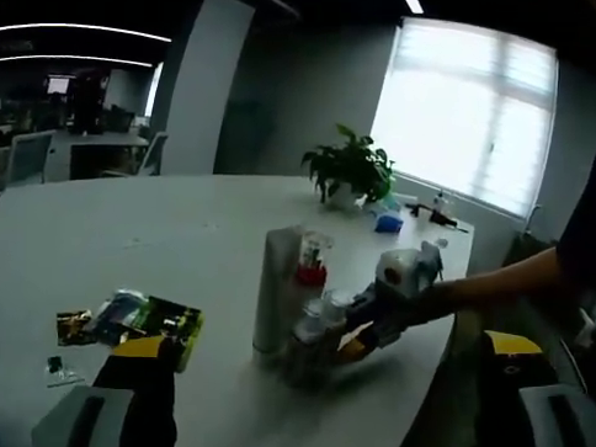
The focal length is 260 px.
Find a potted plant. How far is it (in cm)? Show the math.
Position in the image: (350, 170)
Edges: (325, 145), (374, 200)
Size in the image = sqrt((374 - 325)**2 + (200 - 145)**2) = 74 px
Real size ~ 32.8 cm
Depth = focal length * real size / size in the image = 260 * 32.8 / 74 = 115.2 cm
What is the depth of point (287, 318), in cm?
27.9
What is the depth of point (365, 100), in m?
2.567
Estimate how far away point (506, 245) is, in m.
1.950
